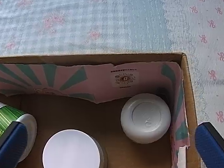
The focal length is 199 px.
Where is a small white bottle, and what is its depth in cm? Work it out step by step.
Pixel: (145, 118)
Endpoints: (120, 118), (170, 118)
Span in the image = 170 - 120 = 50 px
Real span ≈ 5.4 cm
Depth = focal length * real span / span in the image = 199 * 5.4 / 50 = 21.5 cm
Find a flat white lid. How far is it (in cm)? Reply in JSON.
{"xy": [73, 159], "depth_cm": 19.8}
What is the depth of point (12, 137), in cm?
9.0
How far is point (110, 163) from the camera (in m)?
0.225
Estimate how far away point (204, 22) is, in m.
0.297
